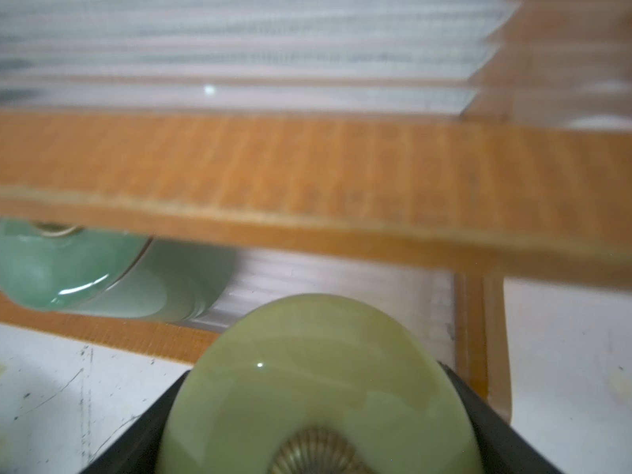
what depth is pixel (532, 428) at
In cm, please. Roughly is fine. About 15 centimetres.
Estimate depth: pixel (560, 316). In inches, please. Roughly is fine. Approximately 7 inches.
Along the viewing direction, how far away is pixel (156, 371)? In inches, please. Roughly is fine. Roughly 7 inches.
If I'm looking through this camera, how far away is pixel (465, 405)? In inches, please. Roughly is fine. Roughly 3 inches.
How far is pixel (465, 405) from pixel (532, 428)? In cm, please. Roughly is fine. Around 13 centimetres.
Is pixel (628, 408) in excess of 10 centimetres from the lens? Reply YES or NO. YES
